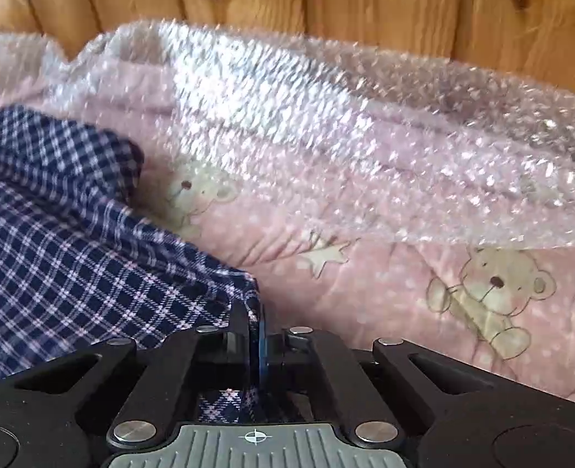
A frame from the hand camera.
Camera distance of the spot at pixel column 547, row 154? The spot at pixel column 547, row 154 sits about 18.1 cm away.
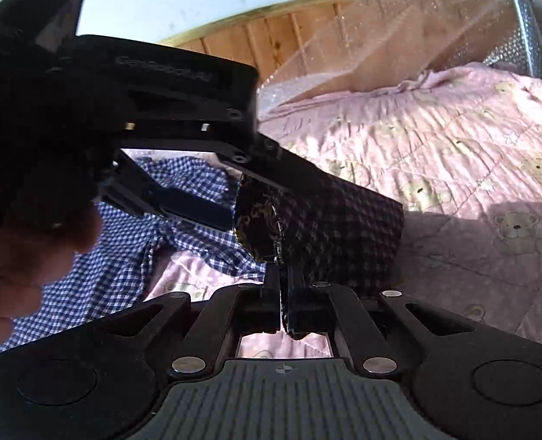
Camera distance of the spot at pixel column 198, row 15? The spot at pixel column 198, row 15 sits about 52.8 cm away.
